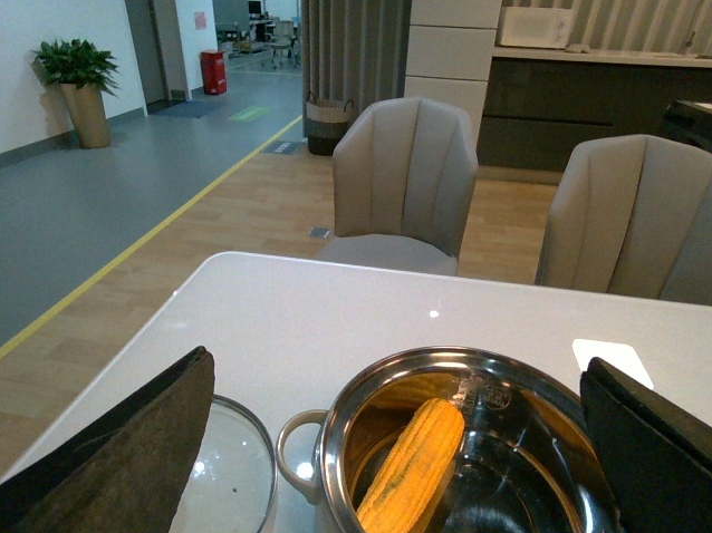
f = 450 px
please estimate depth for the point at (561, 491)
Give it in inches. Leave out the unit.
14.5
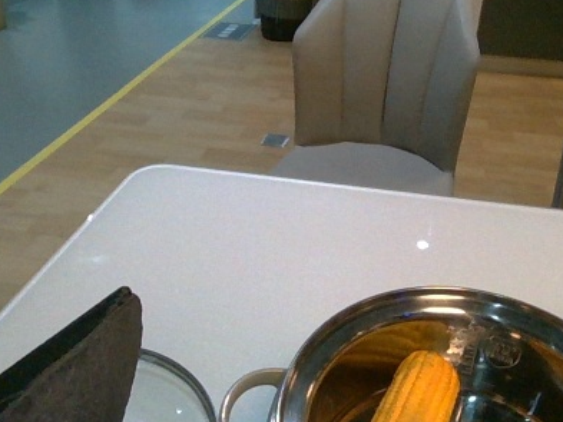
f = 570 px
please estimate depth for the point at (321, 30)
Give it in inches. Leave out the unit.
57.1
